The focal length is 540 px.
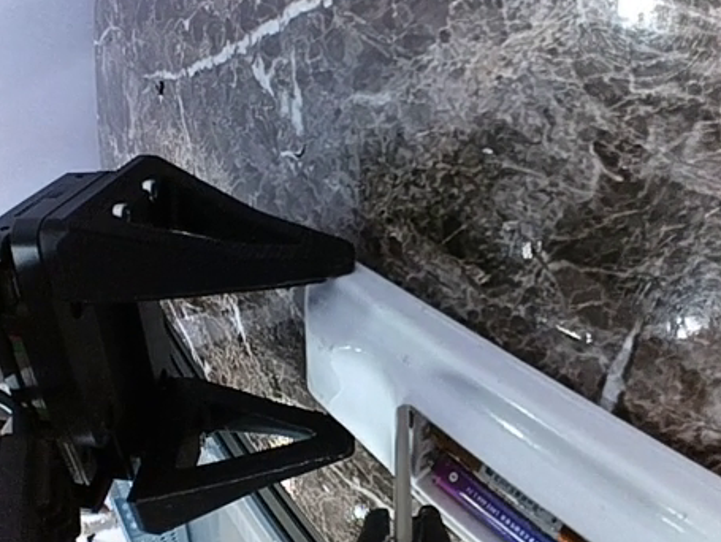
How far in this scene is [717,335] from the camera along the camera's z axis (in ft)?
0.245

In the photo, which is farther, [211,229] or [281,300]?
[281,300]

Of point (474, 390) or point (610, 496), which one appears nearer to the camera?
point (610, 496)

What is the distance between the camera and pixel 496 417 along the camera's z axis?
0.099m

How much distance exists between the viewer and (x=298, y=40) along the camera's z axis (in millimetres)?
160

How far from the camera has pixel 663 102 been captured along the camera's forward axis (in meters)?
0.074

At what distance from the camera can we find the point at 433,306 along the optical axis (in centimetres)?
13.5

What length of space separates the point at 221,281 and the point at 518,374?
75mm

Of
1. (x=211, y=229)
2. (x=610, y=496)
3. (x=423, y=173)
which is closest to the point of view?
(x=610, y=496)

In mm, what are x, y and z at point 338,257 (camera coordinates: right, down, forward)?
(-6, -4, 145)

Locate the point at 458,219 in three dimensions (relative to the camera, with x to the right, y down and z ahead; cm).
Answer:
(2.2, -1.2, 12.0)

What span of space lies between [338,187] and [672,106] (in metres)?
0.103

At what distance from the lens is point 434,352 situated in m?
0.112

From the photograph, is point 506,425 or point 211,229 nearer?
point 506,425

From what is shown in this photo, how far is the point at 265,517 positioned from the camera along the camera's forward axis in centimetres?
31.4

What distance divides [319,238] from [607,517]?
0.099 meters

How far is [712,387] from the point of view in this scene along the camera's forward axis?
77 millimetres

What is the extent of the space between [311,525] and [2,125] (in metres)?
0.565

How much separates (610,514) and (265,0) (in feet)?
0.603

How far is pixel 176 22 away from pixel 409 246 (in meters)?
0.208

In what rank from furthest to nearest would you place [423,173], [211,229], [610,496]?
[211,229]
[423,173]
[610,496]

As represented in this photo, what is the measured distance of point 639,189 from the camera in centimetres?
8.2

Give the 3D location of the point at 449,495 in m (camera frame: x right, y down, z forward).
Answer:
(0.019, 0.051, 0.115)
